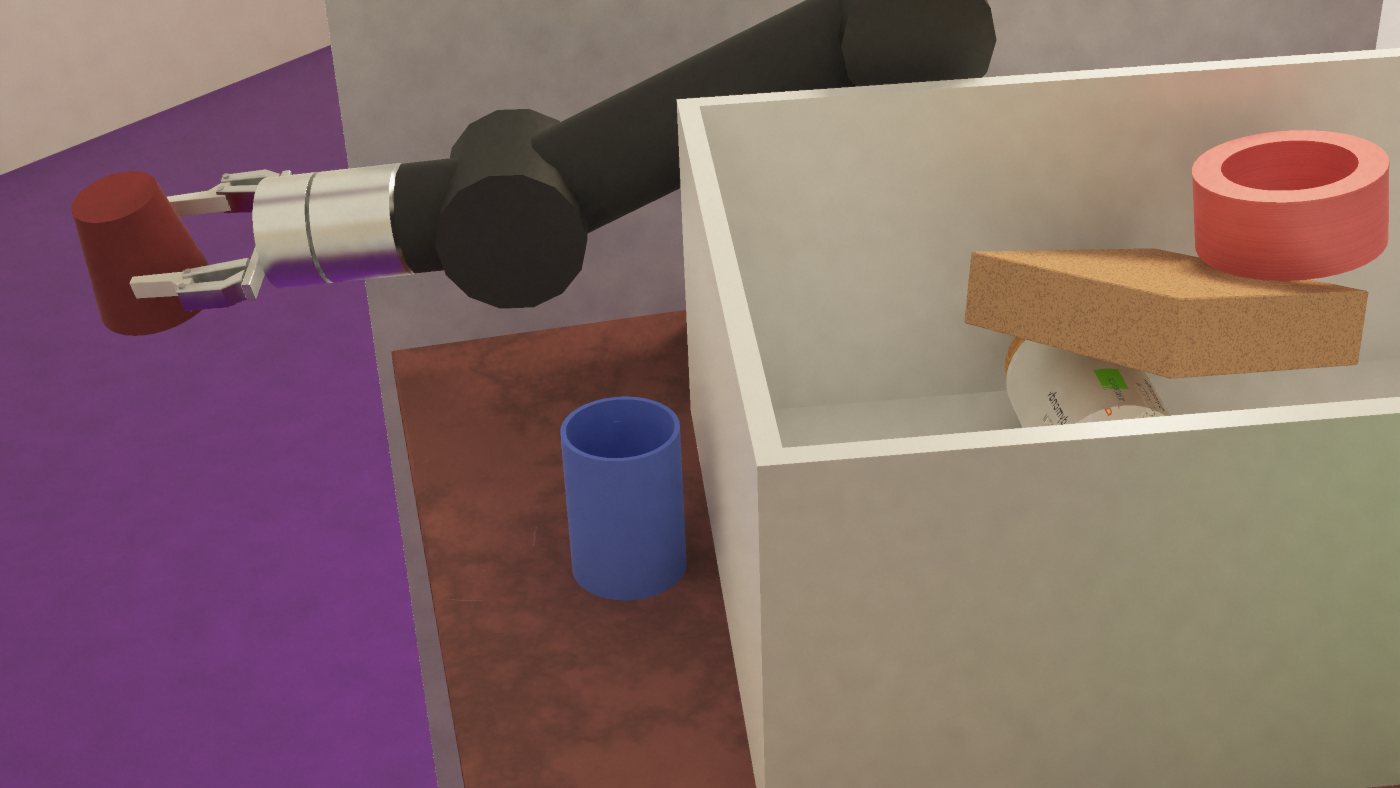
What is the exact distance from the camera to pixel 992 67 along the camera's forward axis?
1.505 meters

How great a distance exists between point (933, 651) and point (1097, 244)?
1.407 ft

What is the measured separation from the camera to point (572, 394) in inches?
50.71

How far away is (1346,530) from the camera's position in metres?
0.859

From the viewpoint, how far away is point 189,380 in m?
3.129

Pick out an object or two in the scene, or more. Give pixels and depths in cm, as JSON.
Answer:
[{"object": "box", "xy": [1164, 311], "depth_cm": 99.9}]

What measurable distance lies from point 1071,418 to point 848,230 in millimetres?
191

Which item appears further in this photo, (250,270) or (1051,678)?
(250,270)

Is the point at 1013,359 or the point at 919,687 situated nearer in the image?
the point at 919,687

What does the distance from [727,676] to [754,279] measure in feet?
0.929

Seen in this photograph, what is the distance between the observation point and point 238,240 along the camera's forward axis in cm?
355.8

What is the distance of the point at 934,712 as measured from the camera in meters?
0.892

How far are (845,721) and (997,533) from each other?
12.1 cm

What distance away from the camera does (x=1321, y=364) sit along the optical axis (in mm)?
1065

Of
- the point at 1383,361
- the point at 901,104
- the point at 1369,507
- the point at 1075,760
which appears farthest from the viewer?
the point at 1383,361

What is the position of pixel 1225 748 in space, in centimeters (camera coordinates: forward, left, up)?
(92.2, -25.3, -17.0)

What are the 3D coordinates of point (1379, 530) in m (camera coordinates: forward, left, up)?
(0.861, -0.305, -0.061)

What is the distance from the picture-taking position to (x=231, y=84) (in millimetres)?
4213
